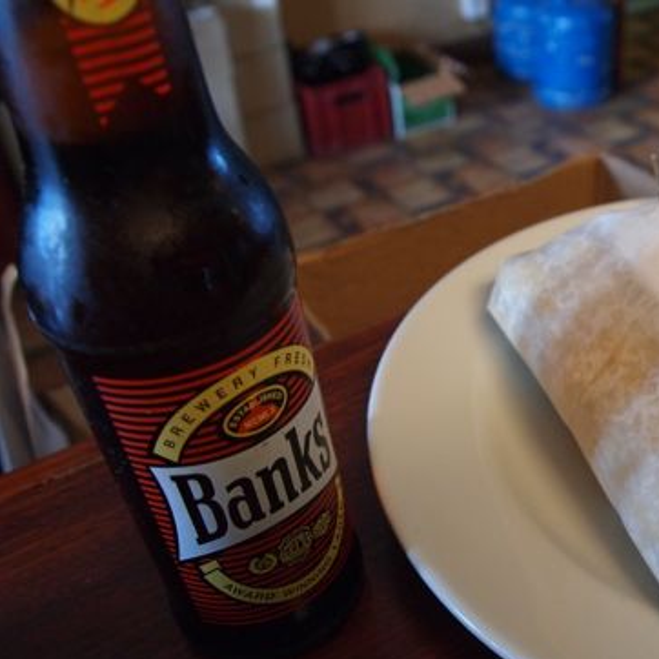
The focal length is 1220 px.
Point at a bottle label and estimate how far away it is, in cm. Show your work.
Location: (237, 474)
Endpoints: (212, 364), (273, 616)
Size in pixels = √((273 − 212)² + (616 − 364)²) = 259 px
True size ≈ 7.5 cm
Distance from the camera = focal length × true size / size in pixels = 1220 × 7.5 / 259 = 35.3 cm
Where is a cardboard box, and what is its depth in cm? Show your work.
Location: (445, 244)
Endpoints: (306, 303), (630, 164)
Size in pixels = √((630 − 306)² + (303 − 164)²) = 353 px
True size ≈ 20.1 cm
Distance from the camera = focal length × true size / size in pixels = 1220 × 20.1 / 353 = 69.5 cm
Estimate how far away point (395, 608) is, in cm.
39.9
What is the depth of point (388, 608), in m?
0.399
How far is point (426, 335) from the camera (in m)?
0.477
